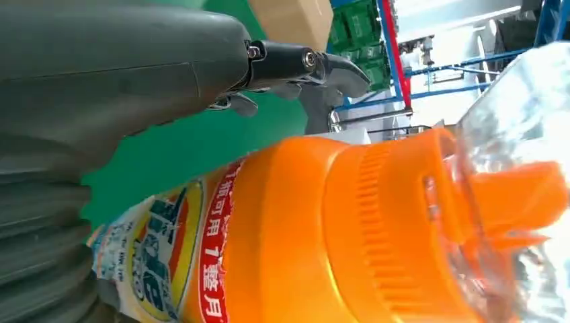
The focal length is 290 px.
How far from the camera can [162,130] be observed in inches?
15.29

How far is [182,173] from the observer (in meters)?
0.412

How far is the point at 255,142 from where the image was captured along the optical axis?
22.89 inches

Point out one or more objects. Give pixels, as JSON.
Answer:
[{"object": "labelled bottle", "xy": [302, 236]}]
